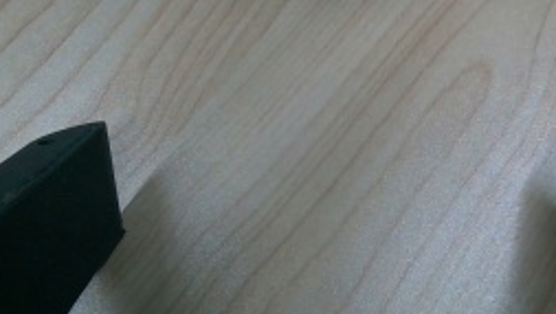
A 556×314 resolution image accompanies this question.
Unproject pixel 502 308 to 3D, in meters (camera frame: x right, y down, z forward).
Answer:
(0.042, 0.029, 0.088)

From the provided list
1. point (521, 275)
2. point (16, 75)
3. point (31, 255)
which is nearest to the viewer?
point (31, 255)

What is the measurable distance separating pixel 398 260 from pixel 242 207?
3.3 centimetres

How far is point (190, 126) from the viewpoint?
4.20 inches

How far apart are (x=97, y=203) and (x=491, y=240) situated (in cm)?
7.3

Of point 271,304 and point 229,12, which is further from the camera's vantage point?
point 229,12

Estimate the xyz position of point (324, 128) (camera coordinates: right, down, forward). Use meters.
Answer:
(0.010, -0.006, 0.104)

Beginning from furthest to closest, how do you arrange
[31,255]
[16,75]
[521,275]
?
[16,75]
[521,275]
[31,255]

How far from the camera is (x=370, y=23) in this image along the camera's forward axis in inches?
4.49

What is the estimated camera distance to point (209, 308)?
92 mm

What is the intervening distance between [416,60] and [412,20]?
0.011m

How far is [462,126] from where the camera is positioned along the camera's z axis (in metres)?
0.102

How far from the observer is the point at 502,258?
9.2 centimetres

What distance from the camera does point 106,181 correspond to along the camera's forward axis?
82mm

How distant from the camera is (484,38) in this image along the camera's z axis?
0.362ft

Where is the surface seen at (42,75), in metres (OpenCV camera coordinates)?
(-0.055, -0.019, 0.114)

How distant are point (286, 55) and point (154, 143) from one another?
36mm

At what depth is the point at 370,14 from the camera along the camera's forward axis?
0.377ft

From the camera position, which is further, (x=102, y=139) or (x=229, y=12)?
(x=229, y=12)

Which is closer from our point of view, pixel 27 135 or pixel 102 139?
pixel 102 139

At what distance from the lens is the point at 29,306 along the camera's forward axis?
6.5 cm
